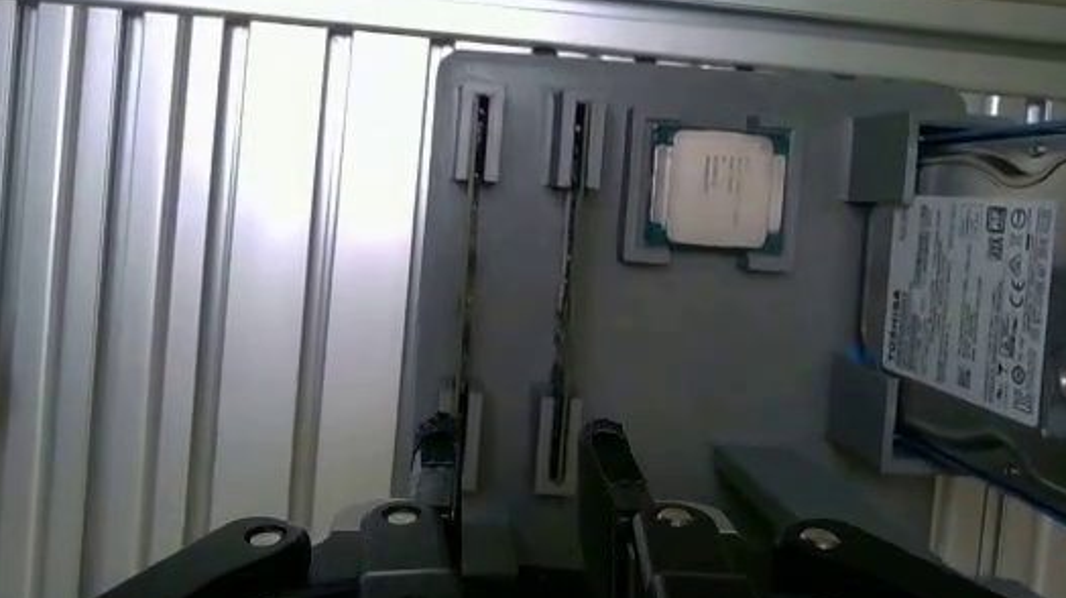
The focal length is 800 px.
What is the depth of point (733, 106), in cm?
30.1
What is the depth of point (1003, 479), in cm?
22.5
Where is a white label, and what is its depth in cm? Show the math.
Position in the image: (971, 257)
Edge pixels: (959, 398), (976, 197)
Apparent size = √((976 - 959)² + (398 - 197)²) = 202 px
Real size ≈ 6.1 cm
Distance = focal length × real size / apparent size = 800 × 6.1 / 202 = 24.2 cm
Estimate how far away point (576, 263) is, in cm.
30.0
